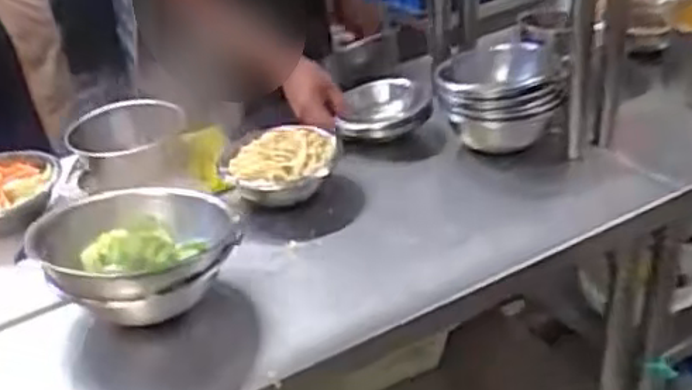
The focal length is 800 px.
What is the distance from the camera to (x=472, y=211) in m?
1.051

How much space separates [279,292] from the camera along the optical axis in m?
0.999

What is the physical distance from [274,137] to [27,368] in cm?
42.2

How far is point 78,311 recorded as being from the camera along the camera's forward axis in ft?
2.813

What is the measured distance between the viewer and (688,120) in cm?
125.2

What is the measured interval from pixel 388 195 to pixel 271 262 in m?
0.183

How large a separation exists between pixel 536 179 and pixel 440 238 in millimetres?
158

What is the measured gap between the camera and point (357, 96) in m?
1.240

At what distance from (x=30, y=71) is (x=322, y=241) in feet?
4.715

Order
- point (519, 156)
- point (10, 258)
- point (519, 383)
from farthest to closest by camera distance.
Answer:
point (519, 383) → point (519, 156) → point (10, 258)

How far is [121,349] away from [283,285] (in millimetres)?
229

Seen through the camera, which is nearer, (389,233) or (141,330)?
(141,330)

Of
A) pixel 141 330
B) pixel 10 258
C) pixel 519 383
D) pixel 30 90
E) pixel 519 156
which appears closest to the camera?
pixel 141 330

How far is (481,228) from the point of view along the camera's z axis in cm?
103.6

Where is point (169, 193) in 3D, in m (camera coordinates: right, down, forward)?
(-0.216, -0.002, 0.964)

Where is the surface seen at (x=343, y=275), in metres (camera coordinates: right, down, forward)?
(-0.004, 0.103, 1.020)

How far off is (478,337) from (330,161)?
606 mm

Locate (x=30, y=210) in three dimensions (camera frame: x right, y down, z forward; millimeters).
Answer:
(-408, 20, 1006)

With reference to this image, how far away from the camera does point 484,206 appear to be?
1059 millimetres

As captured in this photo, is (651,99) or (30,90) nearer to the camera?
(651,99)

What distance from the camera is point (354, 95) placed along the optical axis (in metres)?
1.233

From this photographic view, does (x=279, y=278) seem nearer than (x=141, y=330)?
No

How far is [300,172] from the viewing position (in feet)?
3.442
